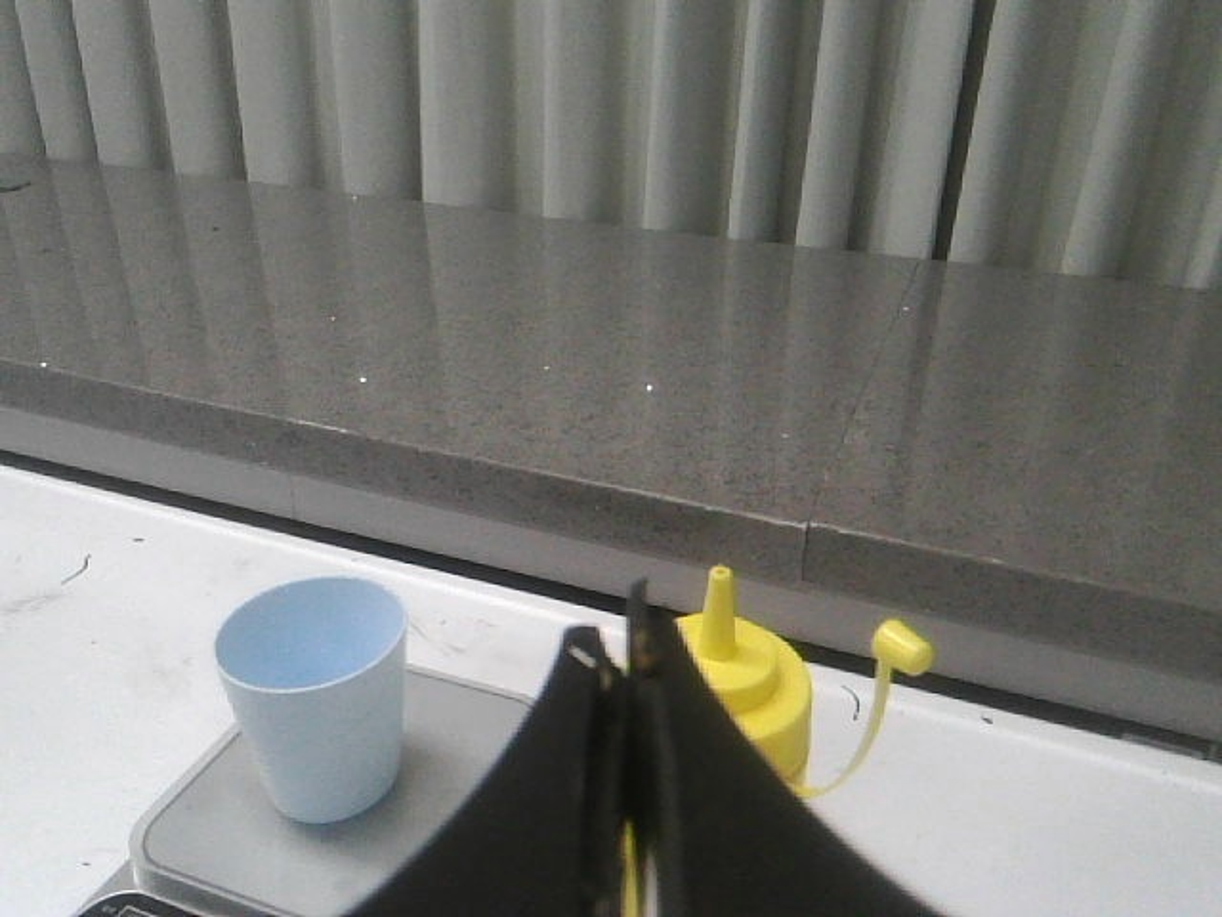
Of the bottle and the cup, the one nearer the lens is the bottle.
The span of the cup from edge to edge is 6.8 centimetres.
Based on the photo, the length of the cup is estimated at 10.2 centimetres.
